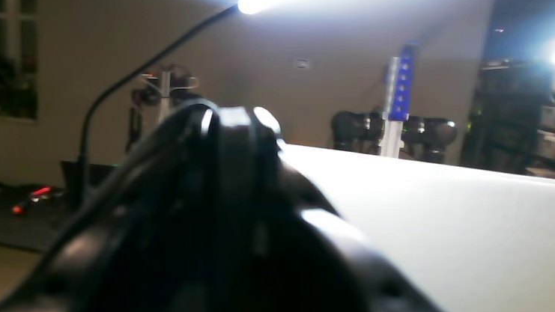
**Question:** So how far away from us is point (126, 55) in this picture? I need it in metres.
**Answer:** 3.1 m

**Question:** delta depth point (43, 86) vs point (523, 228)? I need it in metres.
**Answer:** 2.5 m

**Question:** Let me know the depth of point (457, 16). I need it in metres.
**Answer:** 3.1 m

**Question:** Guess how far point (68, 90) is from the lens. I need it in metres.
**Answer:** 3.1 m

